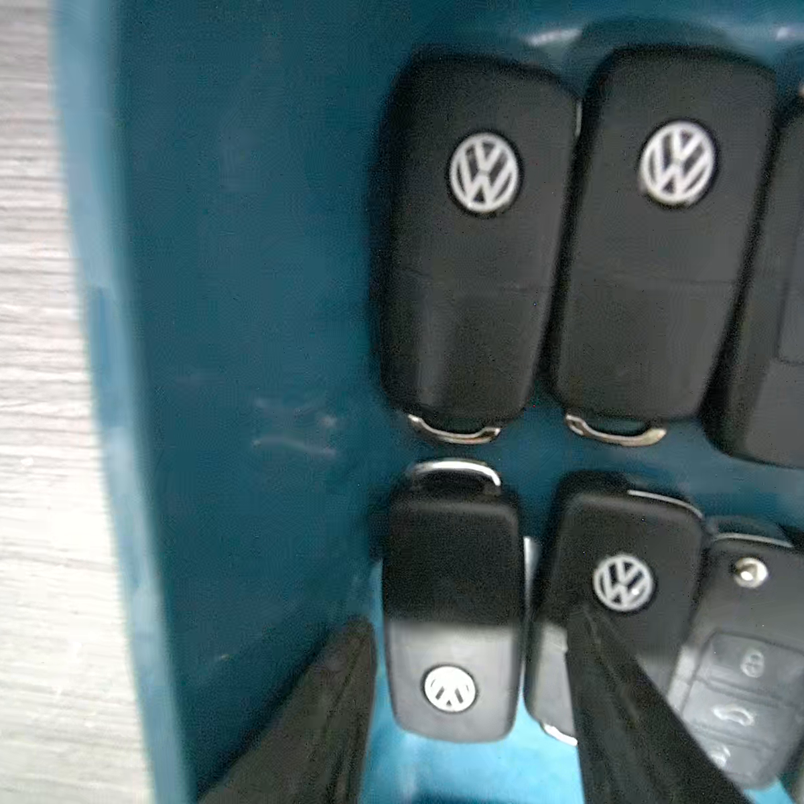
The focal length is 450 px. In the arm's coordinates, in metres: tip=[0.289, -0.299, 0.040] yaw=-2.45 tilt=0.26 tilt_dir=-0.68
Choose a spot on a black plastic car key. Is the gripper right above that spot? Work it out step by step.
Black plastic car key: pixel (450, 606)
Spot straight below the gripper: (466, 609)
Error right in the image ~ -0.004 m
Error up in the image ~ 0.001 m
Image right, in the arm's axes = (cos(yaw), sin(yaw)) = (cos(-2.45), sin(-2.45)) = (-0.770, -0.638)
Image up, in the arm's axes = (-sin(yaw), cos(yaw)) = (0.638, -0.770)
Move = error right * image right + error up * image up = -0.004 * (-0.770, -0.638) + 0.001 * (0.638, -0.770) = (0.004, 0.002) m
Goal = tip + move = (0.289, -0.299) + (0.004, 0.002) = (0.293, -0.297) m
Distance to move = sqrt(0.004**2 + 0.002**2) = 0.004 m
Lined up (within 0.02 m)? 0.004 < 0.02, so yes
